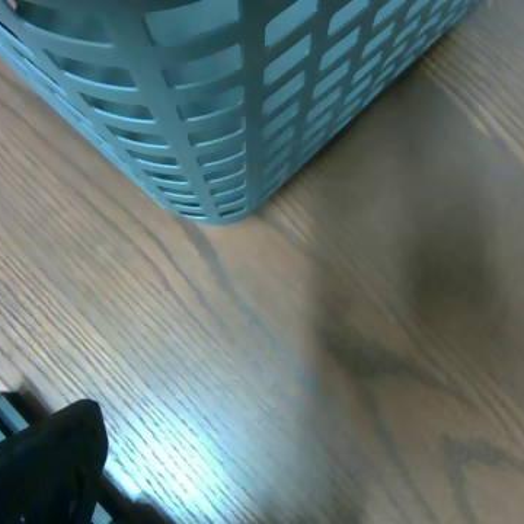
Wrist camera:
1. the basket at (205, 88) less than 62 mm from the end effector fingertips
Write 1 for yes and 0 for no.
0
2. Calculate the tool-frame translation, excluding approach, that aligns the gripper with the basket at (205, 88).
left 44 mm, then up 54 mm
